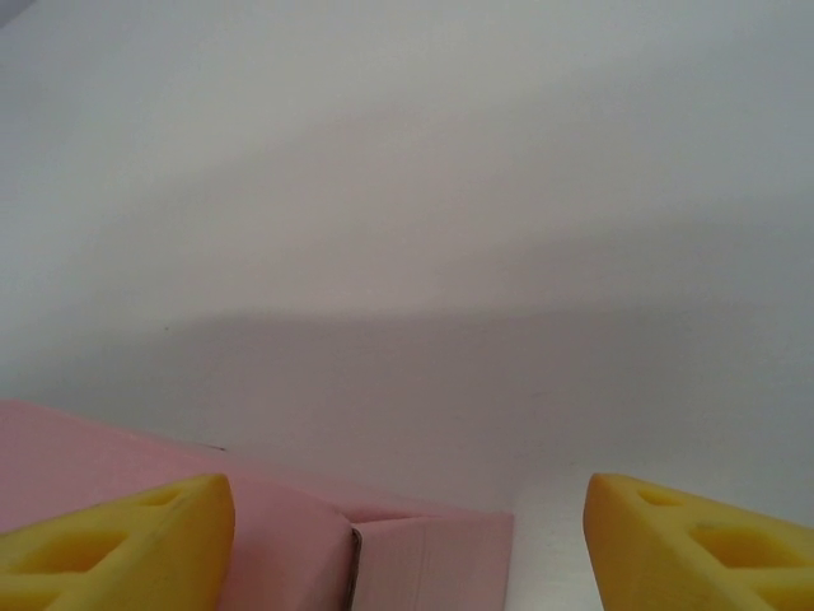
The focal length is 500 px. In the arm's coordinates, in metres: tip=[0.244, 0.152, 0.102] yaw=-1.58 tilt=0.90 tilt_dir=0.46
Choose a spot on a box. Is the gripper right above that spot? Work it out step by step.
Box: pixel (293, 522)
Spot straight below the gripper: (549, 481)
Error right in the image ≈ -0.024 m
Error up in the image ≈ -0.006 m
Image right, in the arm's axes = (cos(yaw), sin(yaw)) = (cos(-1.58), sin(-1.58)) = (-0.009, -1.000)
Image up, in the arm's axes = (-sin(yaw), cos(yaw)) = (1.000, -0.009)
Move = error right × image right + error up × image up = -0.024 × (-0.009, -1.000) + (-0.006) × (1.000, -0.009) = (-0.006, 0.024) m
New position = tip + move = (0.244, 0.152) + (-0.006, 0.024) = (0.238, 0.176) m
Distance to move = √((-0.006)² + 0.024²) = 0.025 m
Lined up (within 0.02 m)? 0.025 ≥ 0.02, so no
